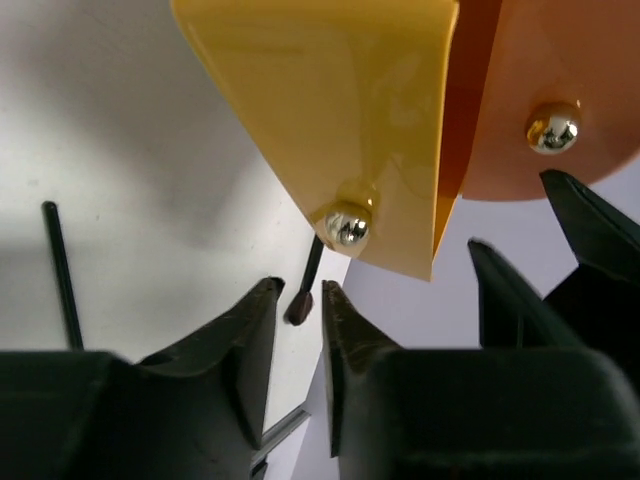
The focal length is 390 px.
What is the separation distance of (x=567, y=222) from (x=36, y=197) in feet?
0.841

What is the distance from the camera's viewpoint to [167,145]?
25.1 centimetres

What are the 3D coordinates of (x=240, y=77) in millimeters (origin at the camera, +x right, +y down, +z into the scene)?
(-23, -54, 126)

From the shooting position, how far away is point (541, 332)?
0.506 feet

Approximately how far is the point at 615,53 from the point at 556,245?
599 mm

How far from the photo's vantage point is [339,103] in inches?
4.75

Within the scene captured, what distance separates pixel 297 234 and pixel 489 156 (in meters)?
0.277

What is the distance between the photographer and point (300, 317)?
0.529m

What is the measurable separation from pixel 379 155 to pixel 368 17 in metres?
0.055

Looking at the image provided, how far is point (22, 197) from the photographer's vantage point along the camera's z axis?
182 mm

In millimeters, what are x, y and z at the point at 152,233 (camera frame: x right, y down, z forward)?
(-108, -7, 264)

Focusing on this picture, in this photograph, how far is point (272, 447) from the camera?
2.023ft

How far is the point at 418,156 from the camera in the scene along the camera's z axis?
13.0cm

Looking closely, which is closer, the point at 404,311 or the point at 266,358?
the point at 266,358

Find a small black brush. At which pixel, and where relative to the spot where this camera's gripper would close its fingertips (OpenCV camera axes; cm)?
(297, 308), offset (-1.5, 7.0, 37.7)

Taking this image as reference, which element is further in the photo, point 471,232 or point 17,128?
point 471,232

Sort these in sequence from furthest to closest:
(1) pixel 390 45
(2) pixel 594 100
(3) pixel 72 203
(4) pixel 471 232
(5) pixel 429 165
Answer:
(4) pixel 471 232
(3) pixel 72 203
(2) pixel 594 100
(5) pixel 429 165
(1) pixel 390 45

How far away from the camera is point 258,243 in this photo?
398 mm
